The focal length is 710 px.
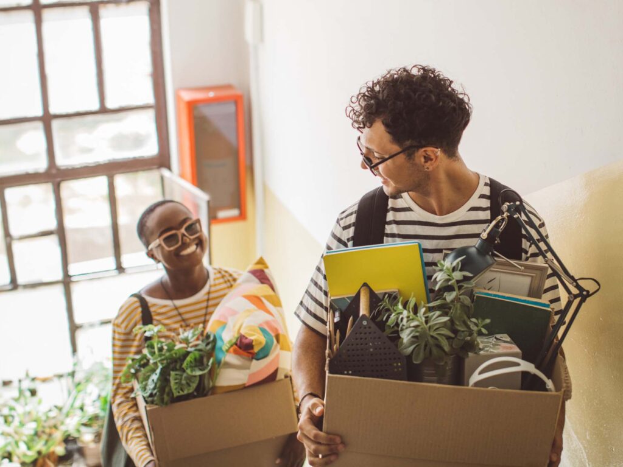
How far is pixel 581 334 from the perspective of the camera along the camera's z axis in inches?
61.2

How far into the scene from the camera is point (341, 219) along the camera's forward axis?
1471 mm

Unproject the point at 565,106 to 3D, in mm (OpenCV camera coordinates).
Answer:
(548, -275, 1536)

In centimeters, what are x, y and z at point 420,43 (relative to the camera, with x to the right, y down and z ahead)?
(33, -57, 215)

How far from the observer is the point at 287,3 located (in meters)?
3.30

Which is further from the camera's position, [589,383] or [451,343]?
[589,383]

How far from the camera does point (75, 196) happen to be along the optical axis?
419cm

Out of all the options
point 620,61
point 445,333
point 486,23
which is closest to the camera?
point 445,333

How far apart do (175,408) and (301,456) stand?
0.44m

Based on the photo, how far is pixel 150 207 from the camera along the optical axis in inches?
94.8

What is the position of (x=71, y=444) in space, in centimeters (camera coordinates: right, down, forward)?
(-133, 117, 394)

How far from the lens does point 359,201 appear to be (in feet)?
4.92

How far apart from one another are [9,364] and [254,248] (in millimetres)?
1644

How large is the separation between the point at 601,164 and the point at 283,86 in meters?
2.30

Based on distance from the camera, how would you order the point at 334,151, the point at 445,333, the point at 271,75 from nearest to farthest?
the point at 445,333
the point at 334,151
the point at 271,75

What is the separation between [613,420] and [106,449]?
148 cm

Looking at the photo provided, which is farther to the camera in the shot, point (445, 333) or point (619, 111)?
point (619, 111)

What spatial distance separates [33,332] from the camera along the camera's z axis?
432 cm

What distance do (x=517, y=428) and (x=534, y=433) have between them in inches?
1.0

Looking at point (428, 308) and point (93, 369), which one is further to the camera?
point (93, 369)

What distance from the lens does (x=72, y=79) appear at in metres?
4.02

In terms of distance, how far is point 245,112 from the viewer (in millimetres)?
4242

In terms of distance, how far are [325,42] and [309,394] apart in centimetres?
185
